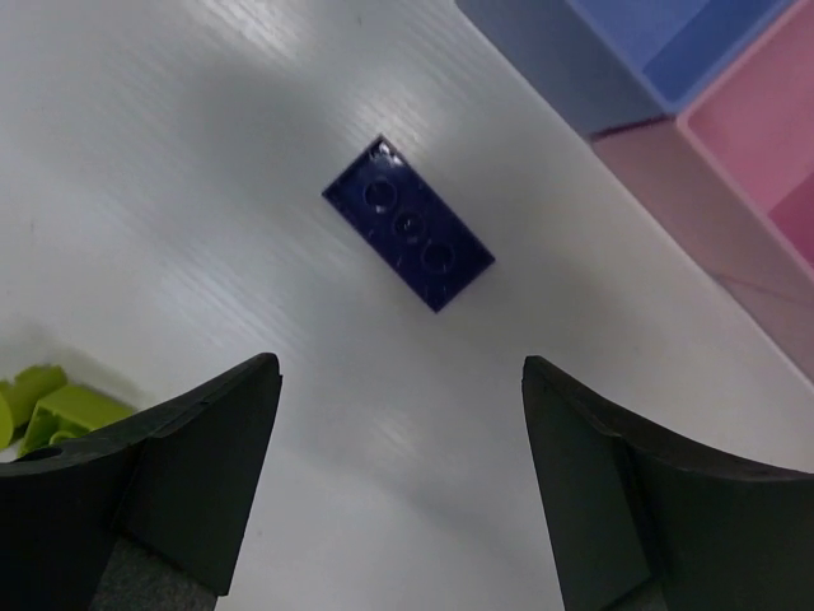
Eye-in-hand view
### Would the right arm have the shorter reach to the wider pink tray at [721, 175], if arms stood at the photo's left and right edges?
yes

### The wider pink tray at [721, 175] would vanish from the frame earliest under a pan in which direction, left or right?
left

